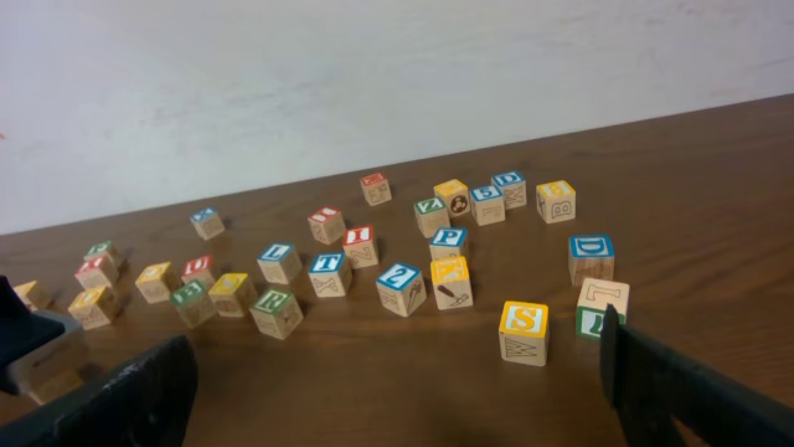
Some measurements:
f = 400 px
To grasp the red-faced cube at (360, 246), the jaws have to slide left.
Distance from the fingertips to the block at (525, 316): 20.7 centimeters.
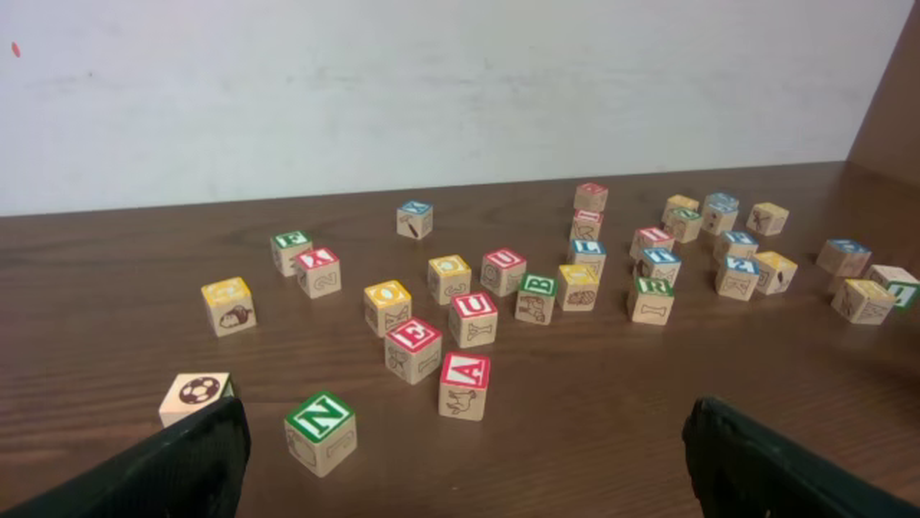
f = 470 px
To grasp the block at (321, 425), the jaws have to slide left.
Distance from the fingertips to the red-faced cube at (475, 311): 26.4 centimeters.
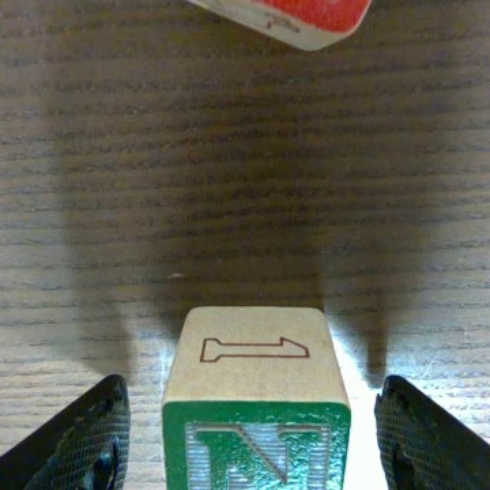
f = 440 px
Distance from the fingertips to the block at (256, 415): 2.9 centimeters.
